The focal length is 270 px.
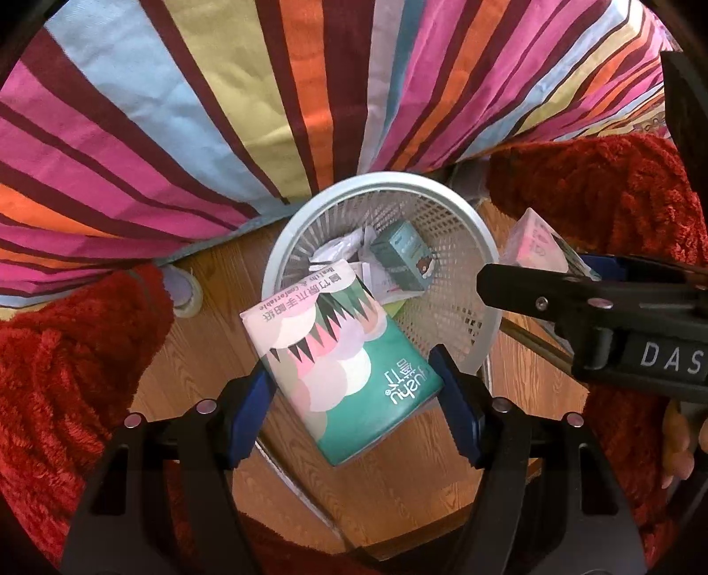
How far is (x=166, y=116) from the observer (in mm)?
84

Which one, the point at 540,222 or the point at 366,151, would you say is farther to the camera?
the point at 366,151

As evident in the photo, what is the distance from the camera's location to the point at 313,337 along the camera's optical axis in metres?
0.10

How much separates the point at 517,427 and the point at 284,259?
0.22 meters

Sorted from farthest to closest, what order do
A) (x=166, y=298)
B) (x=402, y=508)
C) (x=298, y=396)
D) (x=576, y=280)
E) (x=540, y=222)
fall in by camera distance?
(x=402, y=508) > (x=166, y=298) > (x=540, y=222) > (x=298, y=396) > (x=576, y=280)

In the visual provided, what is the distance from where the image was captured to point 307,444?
1.639 ft

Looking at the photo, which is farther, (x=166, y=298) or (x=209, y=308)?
(x=209, y=308)

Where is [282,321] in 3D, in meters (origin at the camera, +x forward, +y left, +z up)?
(0.100, 0.027, -0.013)

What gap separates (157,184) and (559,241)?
0.23 metres

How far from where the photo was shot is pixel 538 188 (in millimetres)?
257

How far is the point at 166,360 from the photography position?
1.421ft

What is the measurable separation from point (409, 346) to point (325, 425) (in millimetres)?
42

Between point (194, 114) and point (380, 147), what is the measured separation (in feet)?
0.52

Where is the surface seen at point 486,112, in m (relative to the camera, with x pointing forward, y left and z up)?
(0.181, -0.117, 0.153)

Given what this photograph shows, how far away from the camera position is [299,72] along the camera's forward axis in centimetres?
9.8

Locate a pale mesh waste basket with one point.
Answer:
(283,248)

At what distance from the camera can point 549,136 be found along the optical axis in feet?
0.82

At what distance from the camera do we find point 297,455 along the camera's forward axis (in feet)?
1.64
